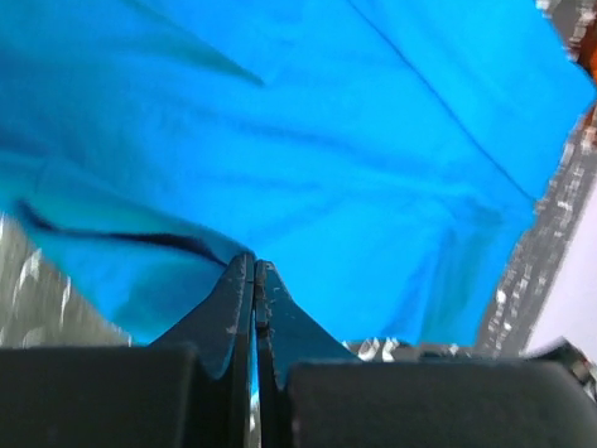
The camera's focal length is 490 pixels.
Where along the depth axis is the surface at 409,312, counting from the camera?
454 millimetres.
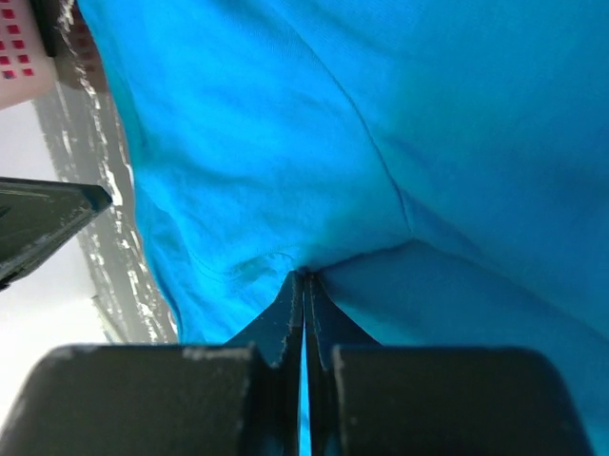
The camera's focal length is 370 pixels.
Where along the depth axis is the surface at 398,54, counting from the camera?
85 millimetres.
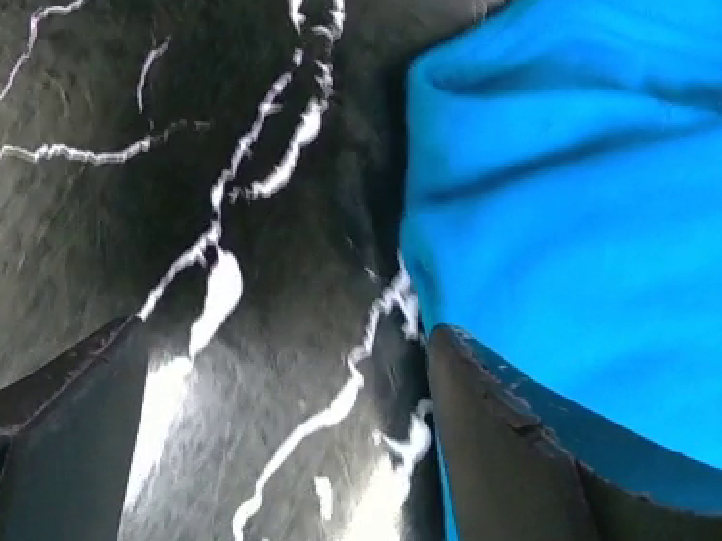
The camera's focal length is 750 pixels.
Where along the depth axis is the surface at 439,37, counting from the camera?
185 millimetres.
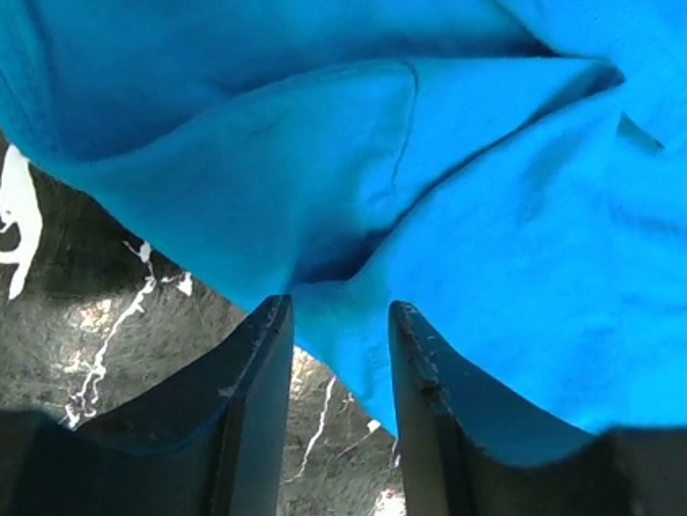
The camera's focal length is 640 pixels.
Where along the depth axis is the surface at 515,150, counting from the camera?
164 millimetres.
